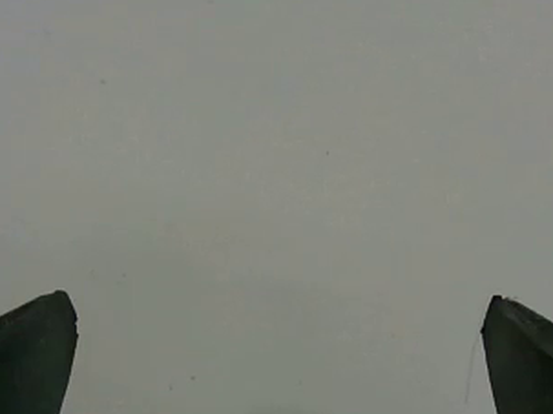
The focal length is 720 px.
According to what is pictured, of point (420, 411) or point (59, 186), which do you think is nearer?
point (420, 411)

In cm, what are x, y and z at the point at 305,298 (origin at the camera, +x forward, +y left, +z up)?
(24.3, -1.0, -3.1)

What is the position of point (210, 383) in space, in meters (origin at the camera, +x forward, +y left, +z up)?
(0.230, 0.021, -0.057)

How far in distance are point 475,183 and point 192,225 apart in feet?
0.347

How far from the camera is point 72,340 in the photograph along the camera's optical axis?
15.7cm

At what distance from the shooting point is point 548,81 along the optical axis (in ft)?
0.943

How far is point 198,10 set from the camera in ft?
1.094

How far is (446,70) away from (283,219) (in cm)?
9.8

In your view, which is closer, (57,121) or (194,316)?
(194,316)

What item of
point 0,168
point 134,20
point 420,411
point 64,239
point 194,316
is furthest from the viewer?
point 134,20

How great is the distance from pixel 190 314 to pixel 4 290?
7.0 centimetres

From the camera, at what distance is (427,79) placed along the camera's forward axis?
0.294m

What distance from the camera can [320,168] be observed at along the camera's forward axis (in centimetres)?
27.4

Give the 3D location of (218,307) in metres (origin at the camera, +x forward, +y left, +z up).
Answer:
(0.245, 0.020, -0.034)

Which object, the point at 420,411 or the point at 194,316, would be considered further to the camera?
the point at 194,316

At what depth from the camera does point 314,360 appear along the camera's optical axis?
23.0cm

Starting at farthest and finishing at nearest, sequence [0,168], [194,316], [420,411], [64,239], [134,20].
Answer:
[134,20] > [0,168] > [64,239] > [194,316] > [420,411]

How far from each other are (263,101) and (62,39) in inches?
4.08

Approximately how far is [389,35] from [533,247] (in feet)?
0.387

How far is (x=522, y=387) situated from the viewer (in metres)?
0.122

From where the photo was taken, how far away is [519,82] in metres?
0.289

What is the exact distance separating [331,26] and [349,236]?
4.34 inches

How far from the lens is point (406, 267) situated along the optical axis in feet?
0.807
